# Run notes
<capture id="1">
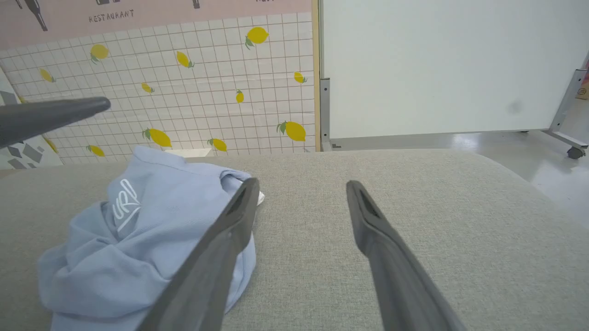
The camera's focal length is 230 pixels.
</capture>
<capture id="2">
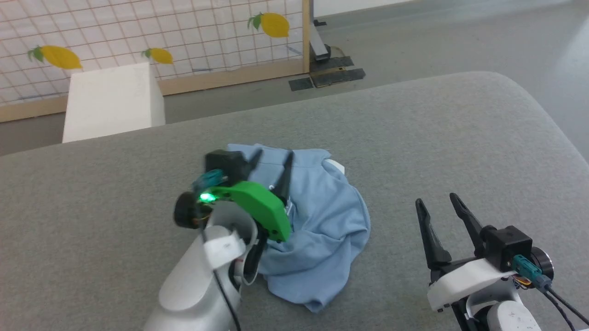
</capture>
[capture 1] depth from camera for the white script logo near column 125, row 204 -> 22.8 centimetres
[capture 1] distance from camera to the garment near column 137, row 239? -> 19.3 centimetres
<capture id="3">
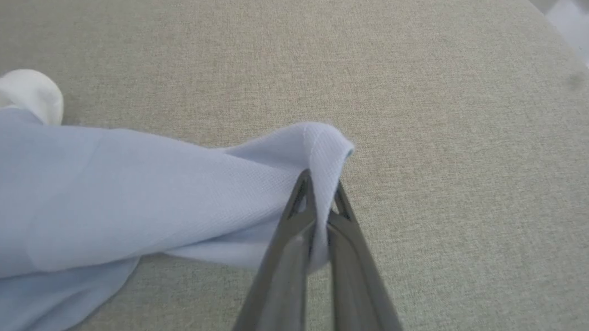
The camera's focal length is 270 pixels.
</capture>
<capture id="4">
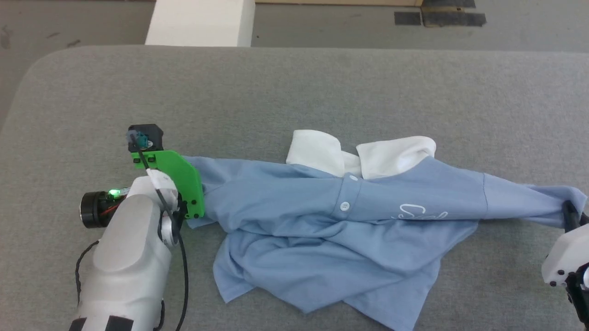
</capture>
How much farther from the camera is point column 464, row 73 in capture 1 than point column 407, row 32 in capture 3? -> 74.5 centimetres
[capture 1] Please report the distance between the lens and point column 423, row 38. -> 90.8 centimetres
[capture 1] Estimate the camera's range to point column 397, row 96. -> 103.5 centimetres
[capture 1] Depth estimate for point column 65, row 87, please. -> 87.6 centimetres
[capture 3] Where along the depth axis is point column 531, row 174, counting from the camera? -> 17.2 centimetres
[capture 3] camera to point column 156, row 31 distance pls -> 22.5 centimetres
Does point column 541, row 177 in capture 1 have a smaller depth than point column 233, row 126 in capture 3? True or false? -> false
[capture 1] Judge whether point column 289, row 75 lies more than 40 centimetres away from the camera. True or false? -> true
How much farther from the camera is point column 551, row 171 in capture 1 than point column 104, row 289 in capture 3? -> 76.9 centimetres
